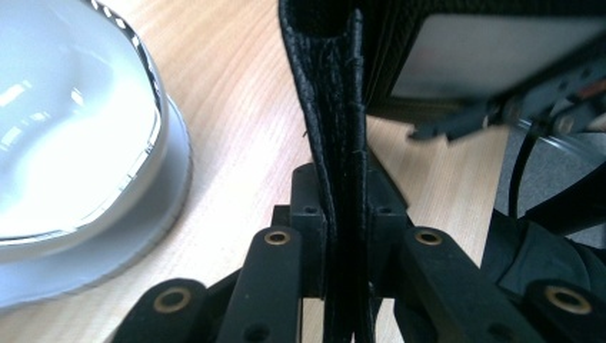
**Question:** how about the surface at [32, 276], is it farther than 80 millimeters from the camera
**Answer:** yes

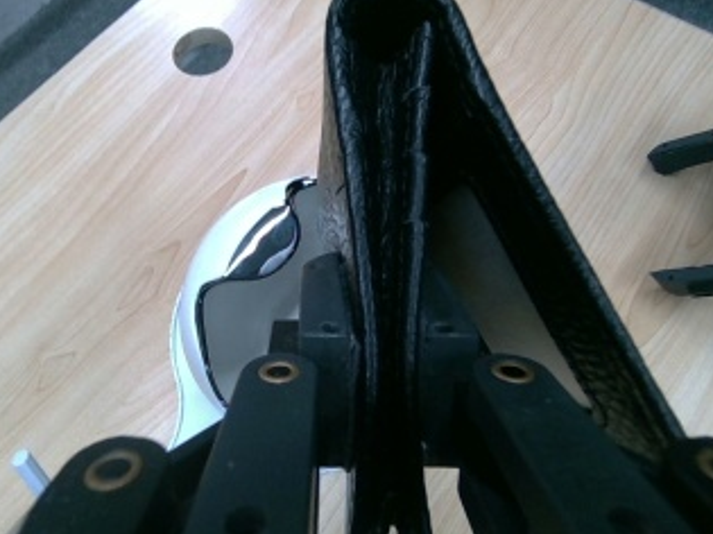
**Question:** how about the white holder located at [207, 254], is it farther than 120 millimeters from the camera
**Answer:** yes

